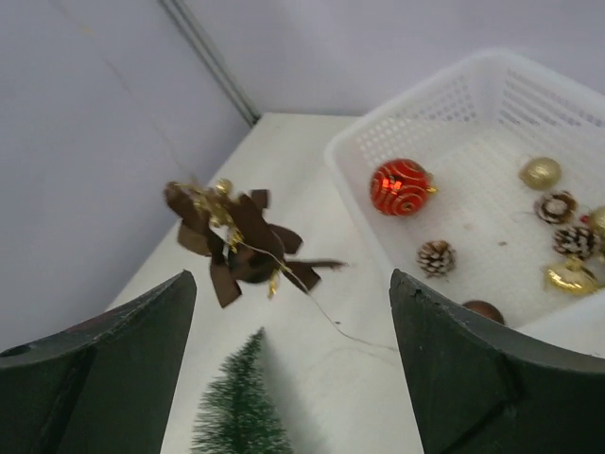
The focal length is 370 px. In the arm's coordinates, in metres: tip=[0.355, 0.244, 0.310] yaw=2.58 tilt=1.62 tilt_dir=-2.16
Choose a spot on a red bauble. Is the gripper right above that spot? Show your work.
Red bauble: at (399, 187)
Spot straight below the gripper: (434, 445)
Error right in the picture ≈ 0.037 m (measured in the arm's xy plane; from this camera angle, the point appears left of the landing spot)
Error up in the picture ≈ 0.260 m
Picture right, in the arm's axes = (cos(yaw), sin(yaw)) = (cos(2.58), sin(2.58)) = (-0.846, 0.533)
Picture up, in the arm's axes = (-sin(yaw), cos(yaw)) = (-0.533, -0.846)
Move = error right * picture right + error up * picture up = 0.037 * (-0.846, 0.533) + 0.260 * (-0.533, -0.846) = (-0.170, -0.200) m
New position = tip + move = (0.355, 0.244) + (-0.170, -0.200) = (0.185, 0.044) m
Distance to move = sqrt((-0.170)^2 + (-0.200)^2) = 0.262 m
Lined up (within 0.02 m)? 0.262 >= 0.02, so no
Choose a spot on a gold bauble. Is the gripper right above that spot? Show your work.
Gold bauble: at (540, 171)
Spot straight below the gripper: (434, 445)
Error right in the picture ≈ 0.190 m
Error up in the picture ≈ 0.245 m
Picture right, in the arm's axes = (cos(yaw), sin(yaw)) = (cos(2.58), sin(2.58)) = (-0.846, 0.533)
Picture up, in the arm's axes = (-sin(yaw), cos(yaw)) = (-0.533, -0.846)
Move = error right * picture right + error up * picture up = 0.190 * (-0.846, 0.533) + 0.245 * (-0.533, -0.846) = (-0.291, -0.106) m
New position = tip + move = (0.355, 0.244) + (-0.291, -0.106) = (0.064, 0.138) m
Distance to move = sqrt((-0.291)^2 + (-0.106)^2) = 0.310 m
Lined up (within 0.02 m)? 0.310 >= 0.02, so no
